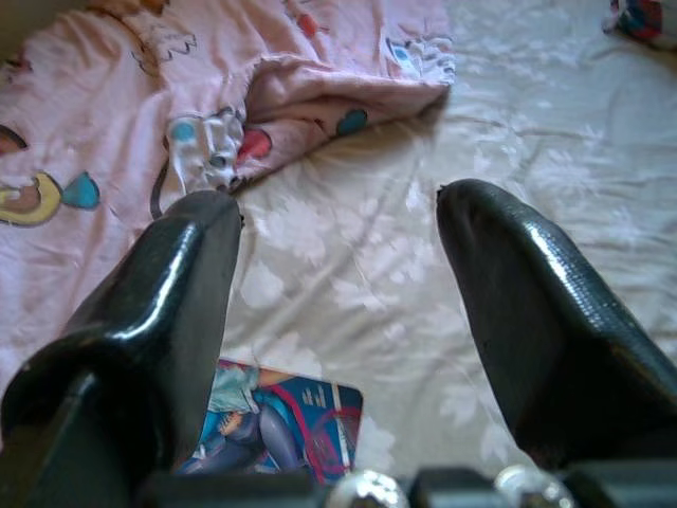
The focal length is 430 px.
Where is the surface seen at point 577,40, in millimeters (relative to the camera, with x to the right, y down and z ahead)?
(461, -397, 784)

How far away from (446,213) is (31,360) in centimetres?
8.0

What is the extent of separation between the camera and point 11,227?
0.39 m

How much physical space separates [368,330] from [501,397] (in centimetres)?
32.9

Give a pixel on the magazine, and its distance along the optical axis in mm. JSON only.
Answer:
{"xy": [281, 424], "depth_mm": 336}

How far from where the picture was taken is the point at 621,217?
51.2cm

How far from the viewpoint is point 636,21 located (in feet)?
2.49

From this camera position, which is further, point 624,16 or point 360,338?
point 624,16

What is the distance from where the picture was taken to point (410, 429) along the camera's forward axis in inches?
13.76

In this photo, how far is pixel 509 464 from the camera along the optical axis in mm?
336

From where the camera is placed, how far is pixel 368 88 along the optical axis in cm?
54.6

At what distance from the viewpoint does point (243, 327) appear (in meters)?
0.39

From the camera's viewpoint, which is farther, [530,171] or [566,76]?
[566,76]

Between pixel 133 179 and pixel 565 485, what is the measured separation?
46.0cm

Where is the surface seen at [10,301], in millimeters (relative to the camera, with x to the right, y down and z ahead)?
(-276, 43, 357)

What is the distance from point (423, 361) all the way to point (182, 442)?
34.3 centimetres

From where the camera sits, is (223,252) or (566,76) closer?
(223,252)

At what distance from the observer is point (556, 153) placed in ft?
1.91
